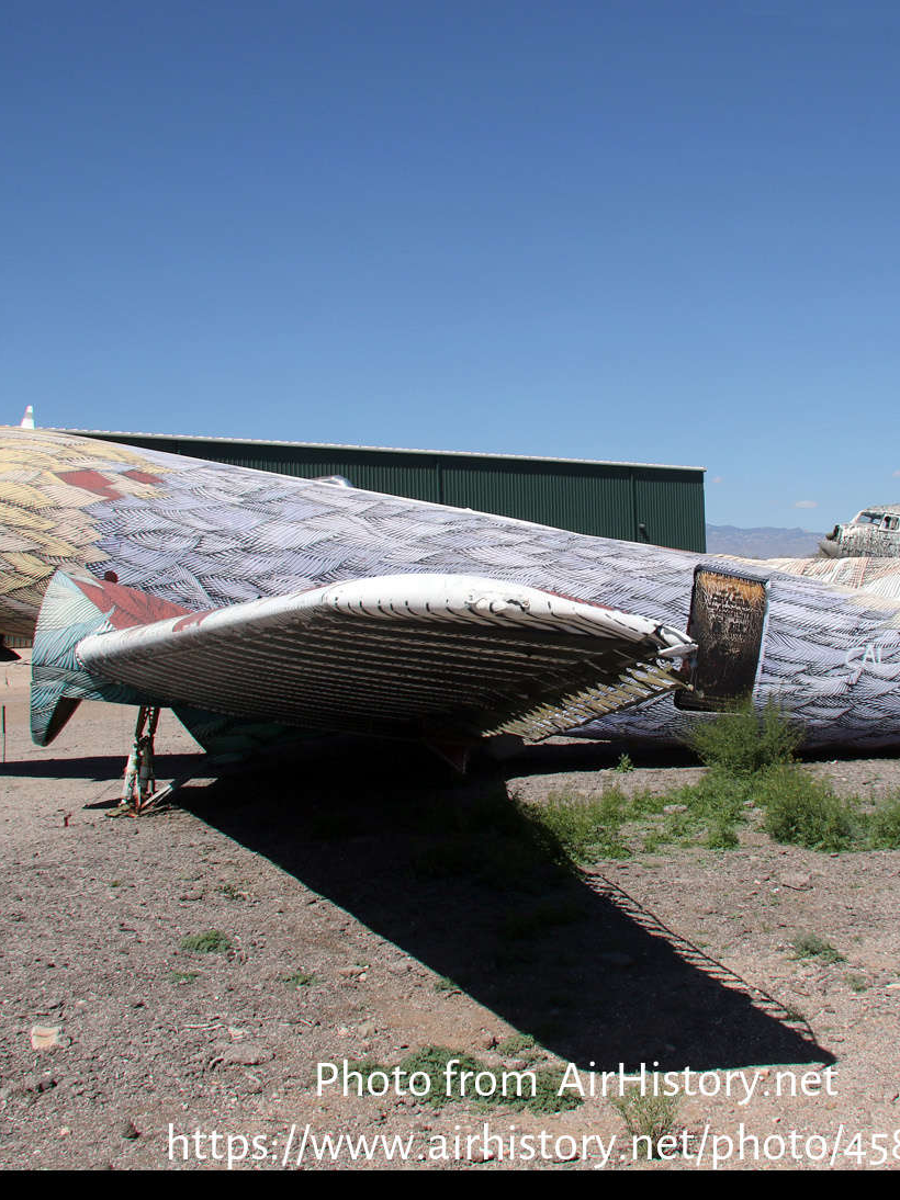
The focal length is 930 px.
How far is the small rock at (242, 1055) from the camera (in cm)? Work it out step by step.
Endpoints: (219, 1053), (272, 1056)
Real size ≈ 21.1 cm
Apparent size = √((272 - 219)² + (1056 - 1053)²) = 53 px
Distance = focal length × real size / apparent size = 930 × 21.1 / 53 = 370.2 cm
